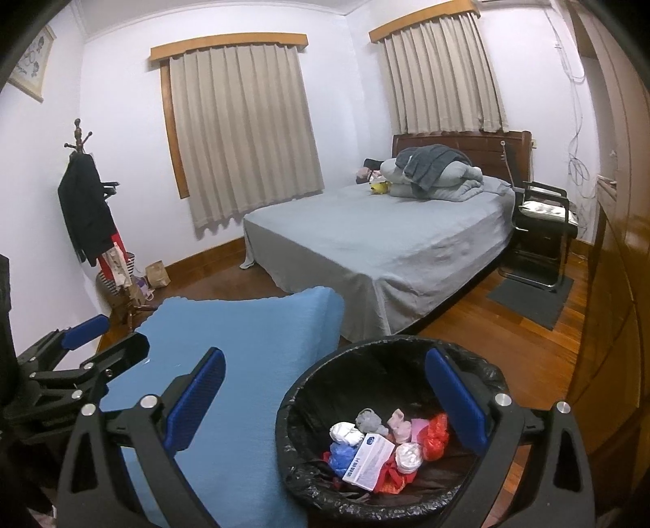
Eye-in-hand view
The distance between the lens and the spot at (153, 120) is 170 centimeters.
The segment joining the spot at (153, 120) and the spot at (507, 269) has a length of 342 centimeters.
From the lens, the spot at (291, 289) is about 161 centimeters away.
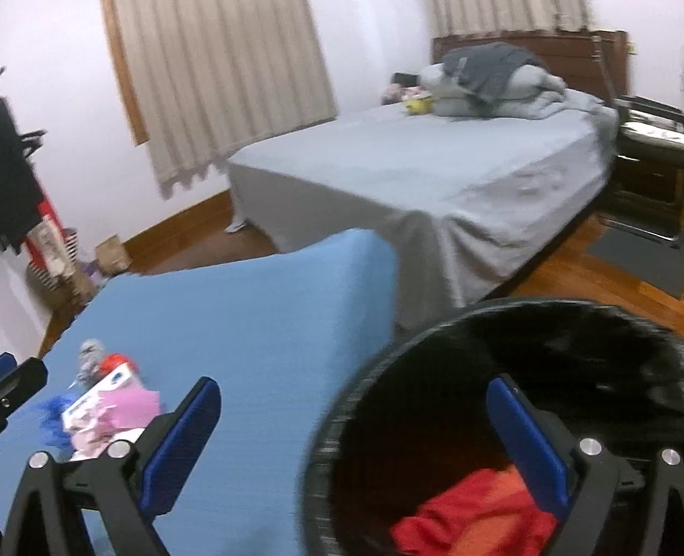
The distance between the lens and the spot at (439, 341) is 29 centimeters.
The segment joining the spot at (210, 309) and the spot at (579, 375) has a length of 46 centimeters.
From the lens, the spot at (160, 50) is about 170 centimeters away.
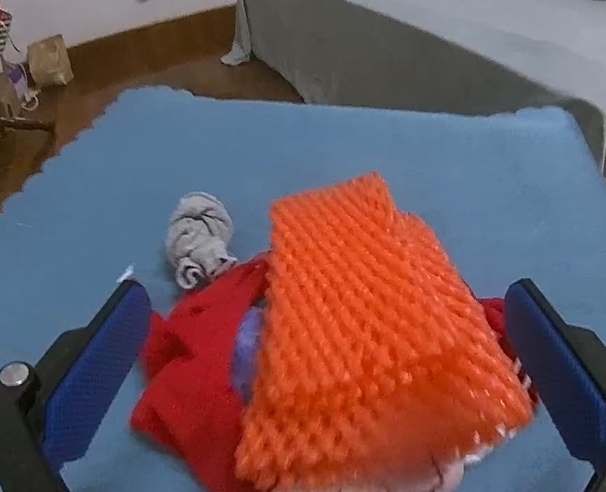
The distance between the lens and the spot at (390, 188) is 37 centimeters.
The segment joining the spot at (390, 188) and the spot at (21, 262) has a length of 34 centimeters.
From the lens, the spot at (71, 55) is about 194 centimeters away.
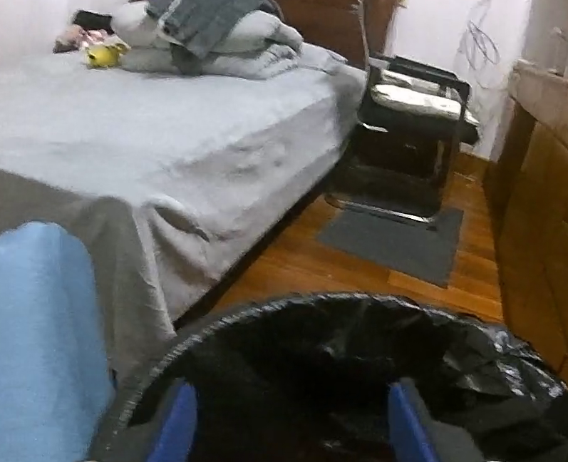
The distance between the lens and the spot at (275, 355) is 34 centimeters.
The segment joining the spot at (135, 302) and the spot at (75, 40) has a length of 270 centimeters.
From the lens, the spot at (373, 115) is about 163 centimeters away.
